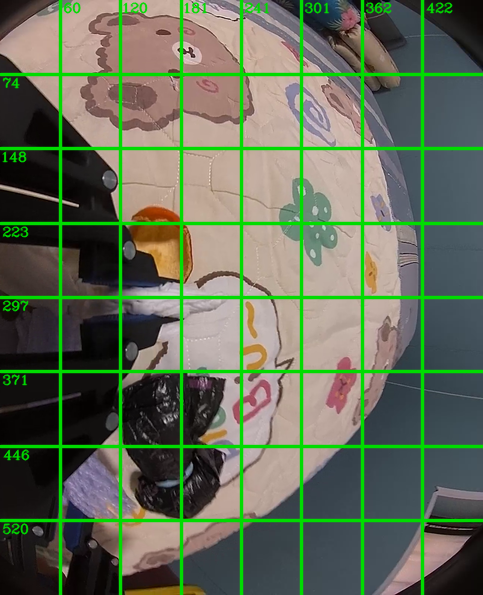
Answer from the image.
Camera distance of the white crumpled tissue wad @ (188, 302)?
Around 3.9 inches.
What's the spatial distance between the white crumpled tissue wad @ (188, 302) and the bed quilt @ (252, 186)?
Around 5.3 inches.
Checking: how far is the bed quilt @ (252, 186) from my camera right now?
Around 7.2 inches.
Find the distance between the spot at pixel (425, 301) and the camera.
Around 39.2 inches.
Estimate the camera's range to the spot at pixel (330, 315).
Around 9.9 inches.
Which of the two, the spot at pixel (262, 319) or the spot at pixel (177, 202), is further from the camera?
The spot at pixel (262, 319).
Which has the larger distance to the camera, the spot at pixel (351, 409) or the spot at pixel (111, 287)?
The spot at pixel (351, 409).
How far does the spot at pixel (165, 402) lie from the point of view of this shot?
Around 4.8 inches.
